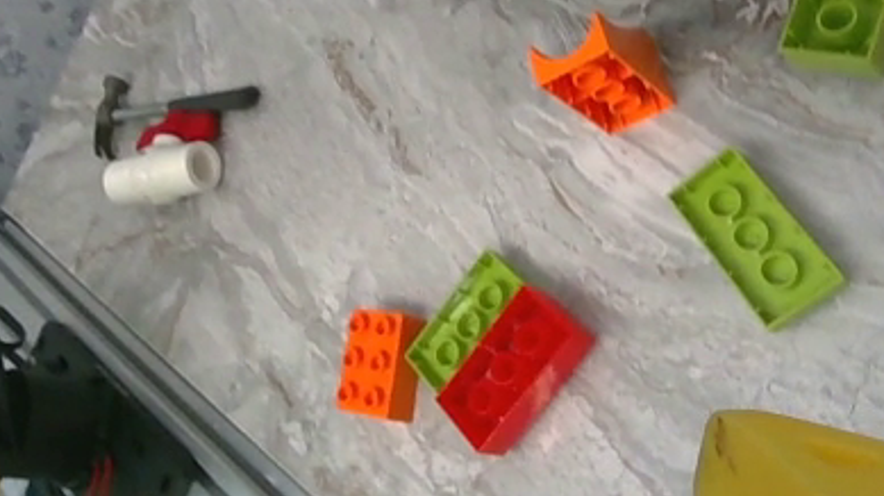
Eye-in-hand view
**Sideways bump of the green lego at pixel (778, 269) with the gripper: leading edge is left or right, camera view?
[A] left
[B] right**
[B]

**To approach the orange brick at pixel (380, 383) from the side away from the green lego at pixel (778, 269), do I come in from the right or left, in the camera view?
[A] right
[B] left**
[B]

